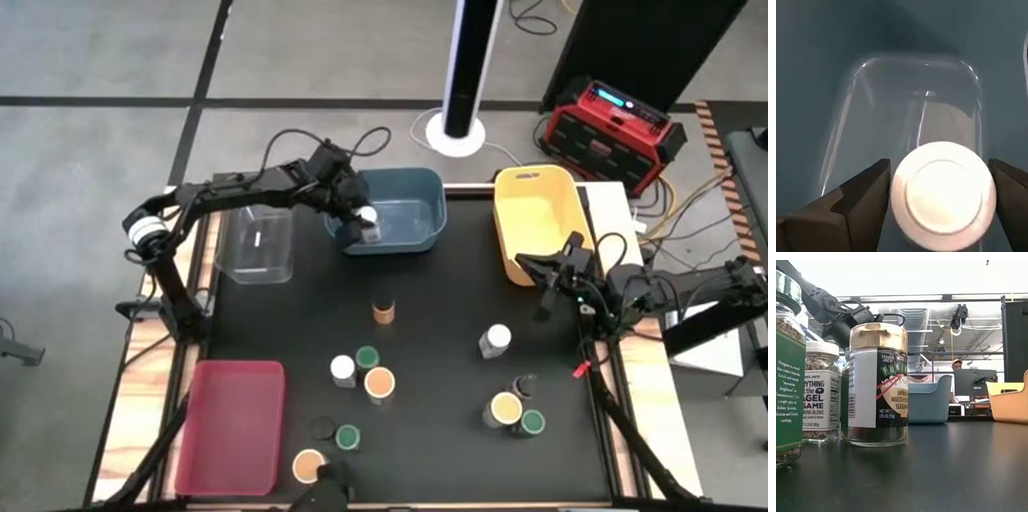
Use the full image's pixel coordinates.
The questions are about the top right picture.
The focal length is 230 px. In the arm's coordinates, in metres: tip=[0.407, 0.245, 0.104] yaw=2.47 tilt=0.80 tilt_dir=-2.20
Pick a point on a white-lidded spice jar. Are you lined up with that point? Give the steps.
White-lidded spice jar: at (943, 196)
Going straight down, the gripper lands at: (940, 167)
Gap right in the image ≈ 0.000 m
Gap up in the image ≈ -0.018 m
Image right, in the arm's axes = (cos(yaw), sin(yaw)) = (cos(2.47), sin(2.47)) = (-0.783, 0.622)
Image up, in the arm's axes = (-sin(yaw), cos(yaw)) = (-0.622, -0.783)
Move = gap right · image right + gap up · image up = 0.000 · (-0.783, 0.622) + (-0.018) · (-0.622, -0.783) = (0.011, 0.014) m
Target = tip + move = (0.407, 0.245) + (0.011, 0.014) = (0.418, 0.259) m
Distance to move = √(0.011² + 0.014²) = 0.018 m
Lined up (within 0.02 m)? 0.018 < 0.02, so yes
